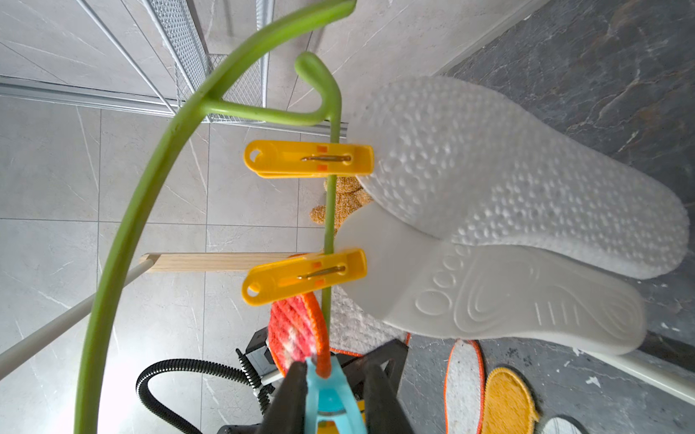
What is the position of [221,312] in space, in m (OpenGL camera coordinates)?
(-0.355, -0.251, -0.783)

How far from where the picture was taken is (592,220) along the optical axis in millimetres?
143

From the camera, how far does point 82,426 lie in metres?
0.116

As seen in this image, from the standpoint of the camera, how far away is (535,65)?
31.5 cm

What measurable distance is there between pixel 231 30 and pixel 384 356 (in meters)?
0.463

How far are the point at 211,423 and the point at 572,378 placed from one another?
882 millimetres

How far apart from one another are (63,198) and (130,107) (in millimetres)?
264

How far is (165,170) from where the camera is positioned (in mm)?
110

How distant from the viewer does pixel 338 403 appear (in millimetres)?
91

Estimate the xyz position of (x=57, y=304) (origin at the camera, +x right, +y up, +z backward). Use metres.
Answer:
(-0.722, -0.204, -0.679)

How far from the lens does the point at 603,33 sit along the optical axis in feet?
0.838

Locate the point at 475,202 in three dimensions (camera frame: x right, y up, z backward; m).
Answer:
(0.058, 0.006, -0.129)

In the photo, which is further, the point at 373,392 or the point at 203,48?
the point at 203,48

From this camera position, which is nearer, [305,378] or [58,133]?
[305,378]

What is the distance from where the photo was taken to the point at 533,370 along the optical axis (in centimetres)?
31.1

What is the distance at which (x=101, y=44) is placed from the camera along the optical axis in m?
0.462

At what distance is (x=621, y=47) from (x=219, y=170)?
0.788m

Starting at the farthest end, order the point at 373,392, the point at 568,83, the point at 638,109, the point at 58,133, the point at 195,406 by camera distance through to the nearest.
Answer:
the point at 195,406 > the point at 58,133 > the point at 568,83 > the point at 638,109 > the point at 373,392

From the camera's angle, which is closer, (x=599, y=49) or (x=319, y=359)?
(x=319, y=359)

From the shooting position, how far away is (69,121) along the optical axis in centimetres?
66.7

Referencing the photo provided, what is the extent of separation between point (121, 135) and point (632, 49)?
935 millimetres

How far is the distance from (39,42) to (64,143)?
0.292 m

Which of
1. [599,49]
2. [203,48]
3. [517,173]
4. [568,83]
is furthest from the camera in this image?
[203,48]
